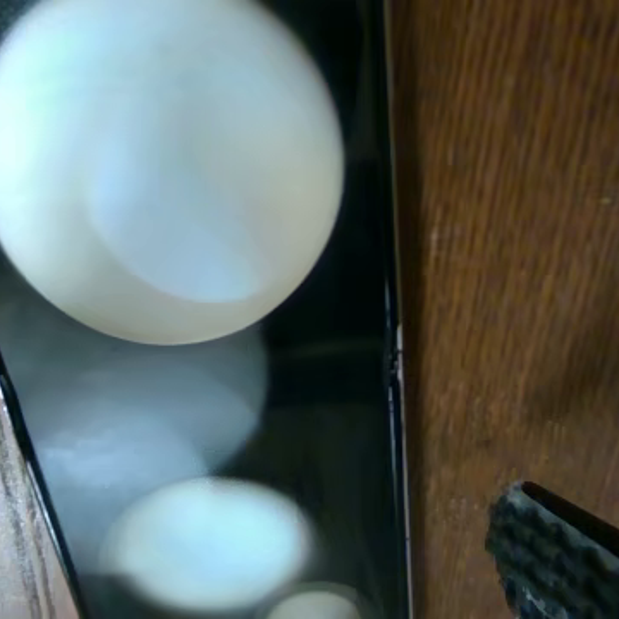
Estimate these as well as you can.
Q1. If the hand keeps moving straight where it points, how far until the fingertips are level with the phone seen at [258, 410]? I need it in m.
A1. about 0.014 m

